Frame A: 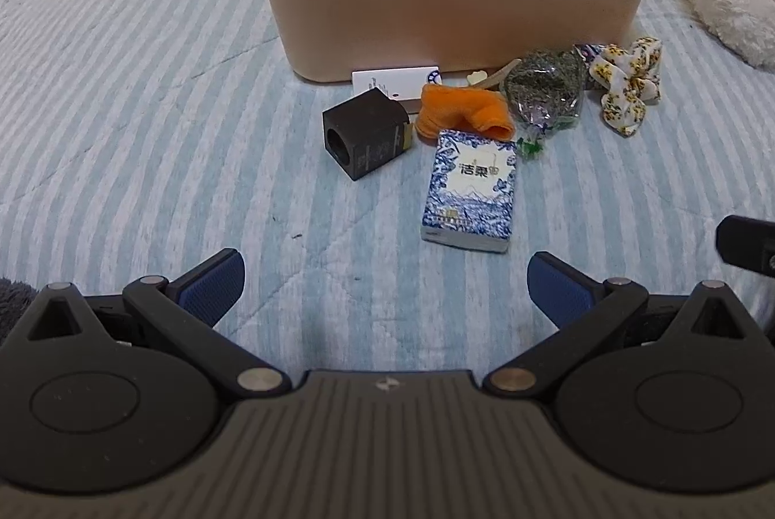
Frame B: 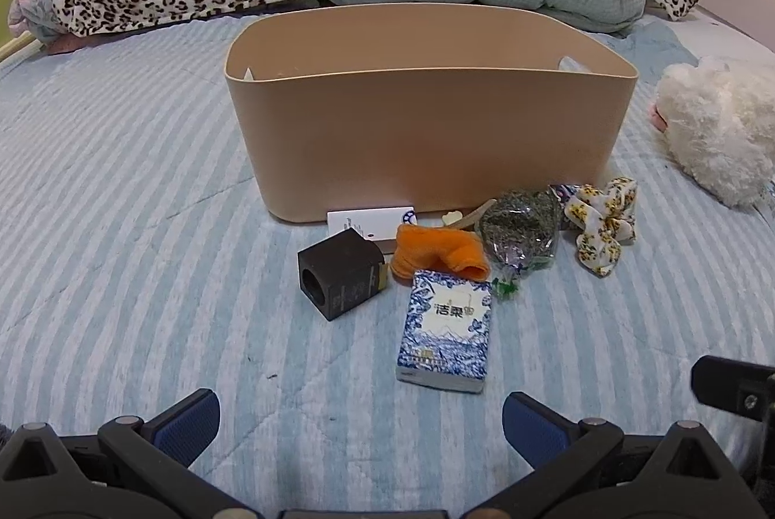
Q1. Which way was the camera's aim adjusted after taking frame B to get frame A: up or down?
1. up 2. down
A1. 2

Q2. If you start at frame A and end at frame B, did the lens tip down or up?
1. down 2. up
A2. 2

